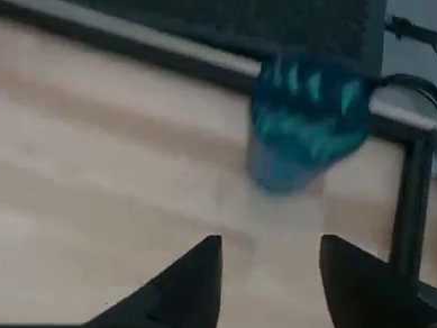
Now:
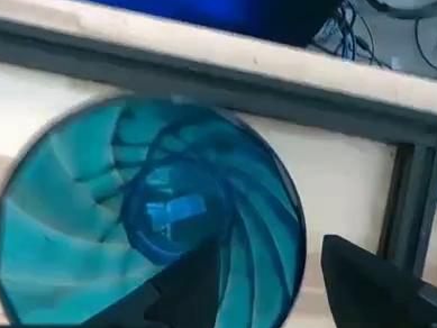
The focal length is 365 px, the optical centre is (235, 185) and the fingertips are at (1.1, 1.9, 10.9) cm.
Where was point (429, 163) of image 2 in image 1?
[424, 152]
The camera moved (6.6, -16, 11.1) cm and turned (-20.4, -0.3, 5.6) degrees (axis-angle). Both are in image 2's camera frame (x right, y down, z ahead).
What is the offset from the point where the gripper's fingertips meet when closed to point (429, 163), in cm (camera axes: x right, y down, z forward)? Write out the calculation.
Match in image 1: (424, 152)
Lens distortion: small
With the camera's turn undone = (424, 152) rotated by (20.4, 0.3, -5.6) degrees = (437, -12)
Parallax in y = -12 - 163 = -175 px
Pixels from centre = -12 - 185 = -197 px
Depth = (focal length · move down - pixels from centre · move ahead) / parallax = (365 · (-16) - (-197) · 11.1) / (-175) = (-5840 - (-2186.7)) / (-175) = -3653.3 / (-175) = 20.9 cm
Right of the camera = (x - centre x) · depth / focal length = (429 - 235) · 20.9 / 365 = 11.1 cm
Down from the camera = (y - centre y) · depth / focal length = (163 - 185) · 20.9 / 365 = -1.3 cm
From the fingertips = (right, down, depth) - fingertips = (11.1, -1.3, 20.9) - (1.1, 1.9, 10.9) = (10.0, -3.2, 10.0) cm
Is that point where the fingertips would close? no
